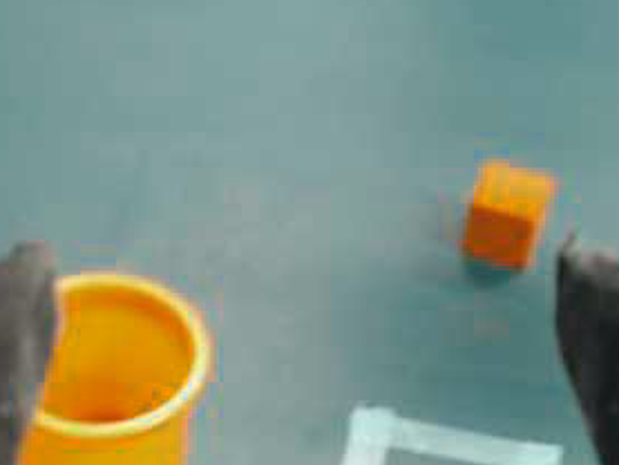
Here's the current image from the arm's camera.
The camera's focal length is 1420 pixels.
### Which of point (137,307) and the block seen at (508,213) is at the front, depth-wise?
Should be point (137,307).

